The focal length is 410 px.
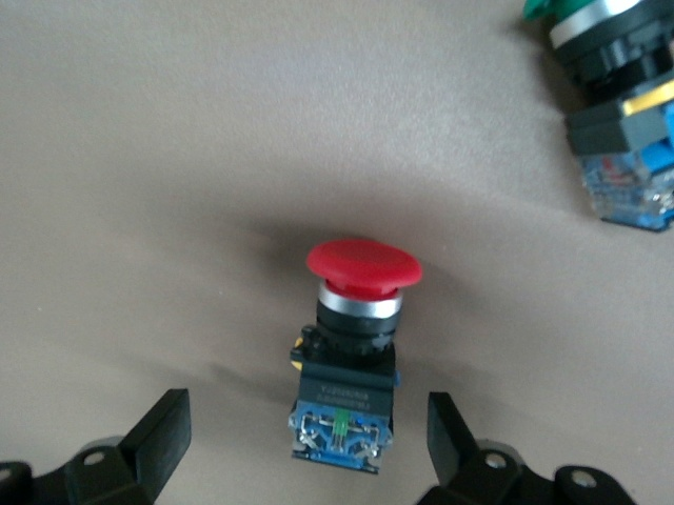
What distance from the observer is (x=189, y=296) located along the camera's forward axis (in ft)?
0.555

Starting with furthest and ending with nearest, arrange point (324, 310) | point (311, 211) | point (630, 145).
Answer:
point (311, 211), point (324, 310), point (630, 145)

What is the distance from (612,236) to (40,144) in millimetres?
223

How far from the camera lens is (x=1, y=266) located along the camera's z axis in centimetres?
17.6

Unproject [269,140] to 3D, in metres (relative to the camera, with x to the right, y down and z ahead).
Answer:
(-0.027, -0.043, 0.153)

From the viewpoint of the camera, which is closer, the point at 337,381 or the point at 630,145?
the point at 630,145

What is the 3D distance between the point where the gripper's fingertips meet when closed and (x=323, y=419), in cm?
2.2

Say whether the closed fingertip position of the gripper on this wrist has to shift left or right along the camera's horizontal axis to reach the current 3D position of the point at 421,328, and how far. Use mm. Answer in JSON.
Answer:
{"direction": "right", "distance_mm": 43}

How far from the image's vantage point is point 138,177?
0.162 meters

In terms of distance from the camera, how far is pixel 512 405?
0.163 m

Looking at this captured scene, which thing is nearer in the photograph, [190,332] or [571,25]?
[571,25]

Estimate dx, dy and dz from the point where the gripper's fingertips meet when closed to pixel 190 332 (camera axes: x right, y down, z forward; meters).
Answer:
(-0.053, -0.026, 0.009)

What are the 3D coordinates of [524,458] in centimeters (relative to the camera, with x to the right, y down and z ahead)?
(7.6, 8.4, 16.7)

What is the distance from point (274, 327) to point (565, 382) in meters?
0.117

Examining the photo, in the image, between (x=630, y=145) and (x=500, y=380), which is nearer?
(x=630, y=145)

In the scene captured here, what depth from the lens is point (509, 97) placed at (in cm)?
14.0

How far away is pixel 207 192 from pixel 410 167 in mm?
78

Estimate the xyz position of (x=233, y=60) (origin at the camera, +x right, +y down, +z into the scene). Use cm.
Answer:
(-3.9, -7.1, 14.9)

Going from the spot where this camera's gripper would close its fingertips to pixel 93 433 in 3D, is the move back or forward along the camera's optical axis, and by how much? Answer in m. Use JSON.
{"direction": "forward", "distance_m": 0.024}

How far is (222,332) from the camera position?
0.560 ft

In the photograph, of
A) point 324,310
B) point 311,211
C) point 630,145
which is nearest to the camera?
point 630,145

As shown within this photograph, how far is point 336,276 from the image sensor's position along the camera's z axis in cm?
13.0

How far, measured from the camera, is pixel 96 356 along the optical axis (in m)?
0.180

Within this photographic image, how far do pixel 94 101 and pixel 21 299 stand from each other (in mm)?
94

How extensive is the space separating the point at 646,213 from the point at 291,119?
11.8 centimetres

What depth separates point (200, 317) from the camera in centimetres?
17.0

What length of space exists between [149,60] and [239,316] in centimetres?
10.5
